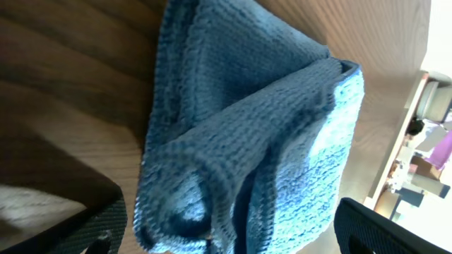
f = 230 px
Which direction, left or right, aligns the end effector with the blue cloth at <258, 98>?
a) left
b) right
b) right
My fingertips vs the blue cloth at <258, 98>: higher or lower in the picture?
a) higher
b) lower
b) lower
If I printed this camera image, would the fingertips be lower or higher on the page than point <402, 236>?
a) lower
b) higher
b) higher
